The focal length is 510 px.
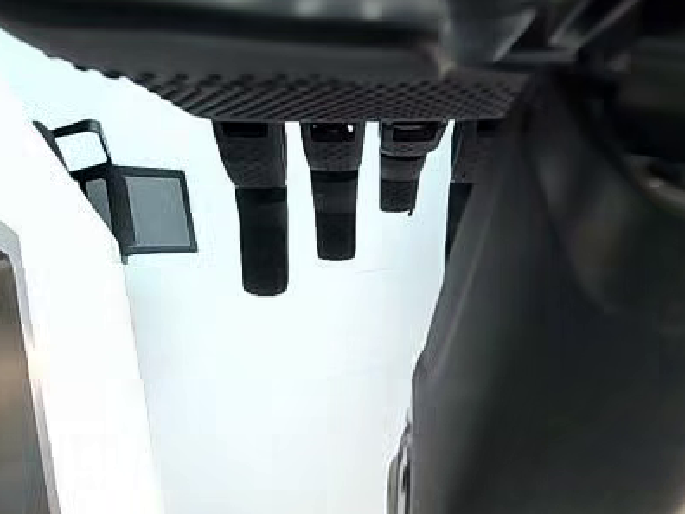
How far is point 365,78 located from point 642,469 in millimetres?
53

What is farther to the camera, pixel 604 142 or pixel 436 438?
pixel 436 438

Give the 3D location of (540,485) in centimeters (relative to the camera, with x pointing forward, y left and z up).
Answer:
(6.1, -2.4, -2.7)

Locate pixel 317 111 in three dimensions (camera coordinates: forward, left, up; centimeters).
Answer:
(8.1, 0.4, 2.3)

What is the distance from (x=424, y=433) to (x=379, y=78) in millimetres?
49

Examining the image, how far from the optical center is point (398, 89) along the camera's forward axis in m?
0.066

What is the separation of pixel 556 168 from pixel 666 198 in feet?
0.033

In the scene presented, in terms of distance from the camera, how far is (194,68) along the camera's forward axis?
0.061 metres

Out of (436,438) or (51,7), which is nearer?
(51,7)

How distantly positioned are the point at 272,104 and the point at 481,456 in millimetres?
57

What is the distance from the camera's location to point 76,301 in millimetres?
619

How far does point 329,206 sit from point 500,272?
121 mm

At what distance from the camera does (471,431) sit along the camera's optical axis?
0.064 m

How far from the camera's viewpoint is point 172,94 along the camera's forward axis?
0.243ft

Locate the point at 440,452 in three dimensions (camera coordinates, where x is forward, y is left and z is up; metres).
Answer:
(0.071, -0.014, -0.027)

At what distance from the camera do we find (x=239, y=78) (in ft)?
0.218

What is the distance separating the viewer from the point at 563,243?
51 millimetres

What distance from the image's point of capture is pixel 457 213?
0.131 metres

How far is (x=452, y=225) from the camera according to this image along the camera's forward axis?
0.134m

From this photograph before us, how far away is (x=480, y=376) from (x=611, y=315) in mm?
17
